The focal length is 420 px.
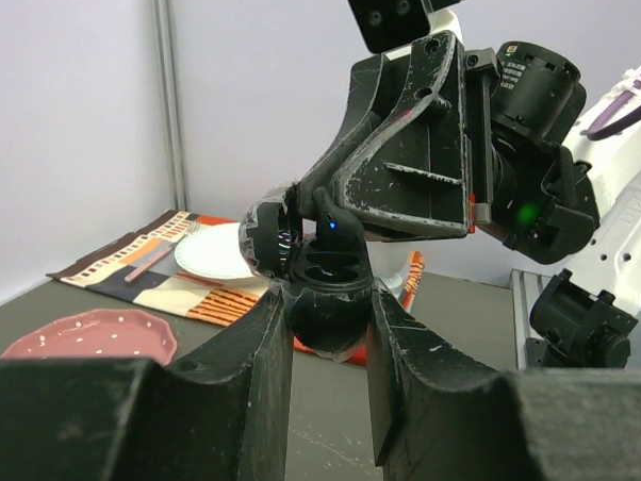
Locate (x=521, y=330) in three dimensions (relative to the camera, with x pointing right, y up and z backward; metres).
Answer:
(0.293, -0.131, -0.600)

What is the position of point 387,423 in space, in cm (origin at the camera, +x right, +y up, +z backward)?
(1.3, -3.5, -8.0)

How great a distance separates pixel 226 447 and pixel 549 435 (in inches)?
1.72

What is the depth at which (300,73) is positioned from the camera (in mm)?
760

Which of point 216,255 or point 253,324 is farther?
point 216,255

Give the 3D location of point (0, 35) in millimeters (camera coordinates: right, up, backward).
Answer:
(-432, 277, -560)

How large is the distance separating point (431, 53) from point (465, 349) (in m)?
0.455

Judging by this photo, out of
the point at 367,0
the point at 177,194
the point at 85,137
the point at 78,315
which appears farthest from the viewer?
the point at 177,194

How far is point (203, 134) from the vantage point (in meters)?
0.885

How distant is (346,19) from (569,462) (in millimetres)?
773

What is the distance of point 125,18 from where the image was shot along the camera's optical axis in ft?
2.415

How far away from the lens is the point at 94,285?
655 mm

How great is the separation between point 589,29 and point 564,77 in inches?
18.11

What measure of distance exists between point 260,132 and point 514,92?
0.638m

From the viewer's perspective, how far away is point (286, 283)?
0.117 metres

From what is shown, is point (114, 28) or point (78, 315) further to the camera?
point (114, 28)

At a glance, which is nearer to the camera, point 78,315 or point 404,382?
point 404,382

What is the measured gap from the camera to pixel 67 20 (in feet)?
2.096

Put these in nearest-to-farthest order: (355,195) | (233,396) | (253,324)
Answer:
(233,396) → (253,324) → (355,195)

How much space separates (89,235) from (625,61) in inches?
36.24

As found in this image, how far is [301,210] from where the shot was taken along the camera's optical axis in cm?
14.6

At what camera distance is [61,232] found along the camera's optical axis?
2.319ft

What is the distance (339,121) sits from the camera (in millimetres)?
769
